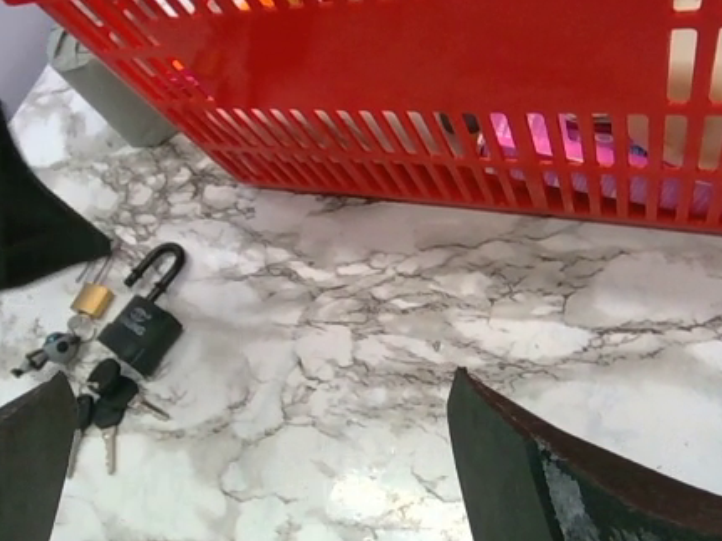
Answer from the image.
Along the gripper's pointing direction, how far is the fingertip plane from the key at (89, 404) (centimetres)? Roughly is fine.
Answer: 19 centimetres.
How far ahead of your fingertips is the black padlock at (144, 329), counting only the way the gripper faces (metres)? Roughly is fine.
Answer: 0.22 metres.
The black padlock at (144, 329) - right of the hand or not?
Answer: No.
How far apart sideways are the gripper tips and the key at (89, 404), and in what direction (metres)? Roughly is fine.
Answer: Left by 0.14 metres.
